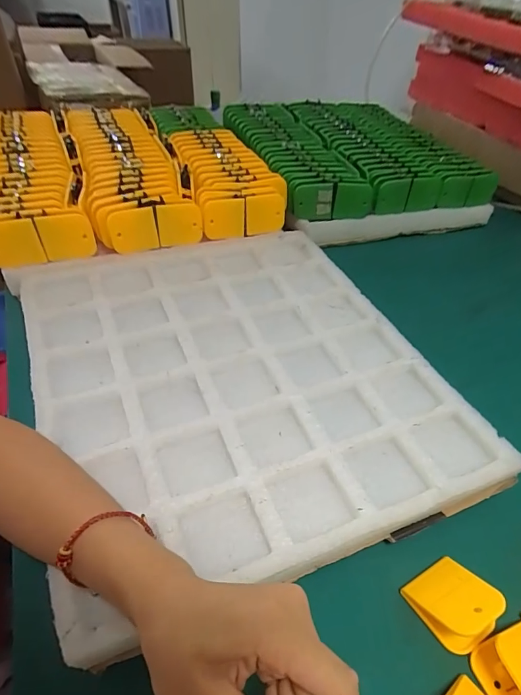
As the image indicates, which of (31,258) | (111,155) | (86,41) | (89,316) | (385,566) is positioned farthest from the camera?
(86,41)

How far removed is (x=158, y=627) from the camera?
0.524 feet

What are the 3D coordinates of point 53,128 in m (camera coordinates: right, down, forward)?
(-0.310, -0.311, 0.744)

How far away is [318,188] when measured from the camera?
0.635m

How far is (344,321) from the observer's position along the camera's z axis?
0.464 m

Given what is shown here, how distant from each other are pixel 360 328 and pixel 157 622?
0.362 metres

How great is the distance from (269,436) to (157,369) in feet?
0.427

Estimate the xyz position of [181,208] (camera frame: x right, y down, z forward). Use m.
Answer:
(-0.091, -0.154, 0.554)

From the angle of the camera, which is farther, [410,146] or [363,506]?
[410,146]

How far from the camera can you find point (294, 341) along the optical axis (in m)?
0.424

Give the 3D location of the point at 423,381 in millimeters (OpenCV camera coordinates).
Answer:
(160, 38, 378)

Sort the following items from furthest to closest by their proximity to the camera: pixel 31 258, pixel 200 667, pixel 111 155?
pixel 111 155, pixel 31 258, pixel 200 667

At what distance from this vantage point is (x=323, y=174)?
66.7 centimetres

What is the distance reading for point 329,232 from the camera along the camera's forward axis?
663mm

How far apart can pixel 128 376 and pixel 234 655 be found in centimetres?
28.2

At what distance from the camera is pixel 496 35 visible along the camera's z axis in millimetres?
784

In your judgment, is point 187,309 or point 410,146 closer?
point 187,309

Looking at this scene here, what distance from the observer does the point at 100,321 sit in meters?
0.449

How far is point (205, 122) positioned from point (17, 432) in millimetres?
665

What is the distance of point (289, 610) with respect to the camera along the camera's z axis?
5.84 inches

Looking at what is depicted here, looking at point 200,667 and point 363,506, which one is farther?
point 363,506

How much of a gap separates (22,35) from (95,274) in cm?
207.1

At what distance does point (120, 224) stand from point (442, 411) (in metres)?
0.417
